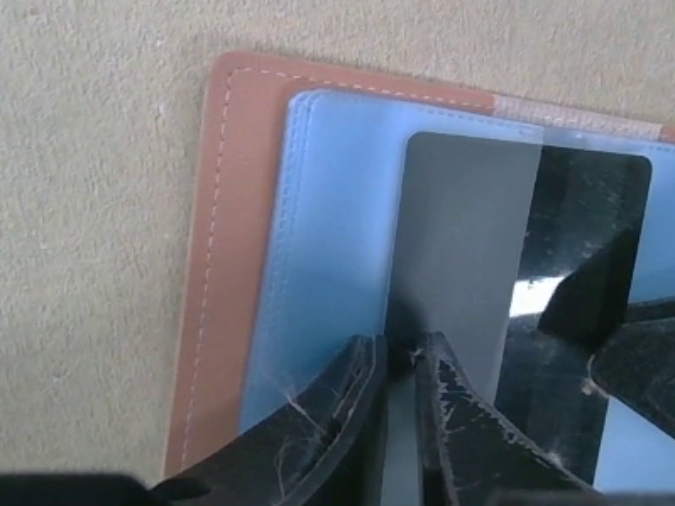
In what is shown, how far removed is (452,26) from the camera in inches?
5.75

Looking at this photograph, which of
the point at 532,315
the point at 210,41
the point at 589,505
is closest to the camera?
the point at 589,505

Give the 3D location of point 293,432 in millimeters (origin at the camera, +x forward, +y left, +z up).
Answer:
(92, 5, -22)

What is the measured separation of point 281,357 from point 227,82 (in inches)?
2.19

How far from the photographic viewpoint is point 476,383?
0.161 metres

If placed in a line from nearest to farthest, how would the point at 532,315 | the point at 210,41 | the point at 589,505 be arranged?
the point at 589,505 < the point at 210,41 < the point at 532,315

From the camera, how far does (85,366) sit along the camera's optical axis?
145 mm

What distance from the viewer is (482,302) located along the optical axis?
15.6 cm

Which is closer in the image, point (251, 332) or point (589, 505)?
point (589, 505)

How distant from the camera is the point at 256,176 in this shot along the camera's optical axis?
143 mm

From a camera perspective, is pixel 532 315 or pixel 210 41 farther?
pixel 532 315

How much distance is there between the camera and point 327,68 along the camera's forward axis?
0.467ft

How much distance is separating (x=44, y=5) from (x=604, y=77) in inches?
4.45

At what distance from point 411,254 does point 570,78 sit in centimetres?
5.3

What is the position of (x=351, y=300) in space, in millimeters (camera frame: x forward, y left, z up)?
(152, -3, -10)

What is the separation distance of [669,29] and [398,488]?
0.122 m

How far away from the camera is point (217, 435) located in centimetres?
15.4

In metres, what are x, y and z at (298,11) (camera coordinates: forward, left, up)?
(0.139, 0.007, 0.046)

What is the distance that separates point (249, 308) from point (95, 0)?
2.47 inches

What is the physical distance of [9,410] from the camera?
0.472ft

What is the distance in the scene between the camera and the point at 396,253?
15.0 centimetres

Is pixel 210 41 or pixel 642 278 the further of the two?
pixel 642 278

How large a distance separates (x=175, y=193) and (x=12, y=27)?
0.125 feet
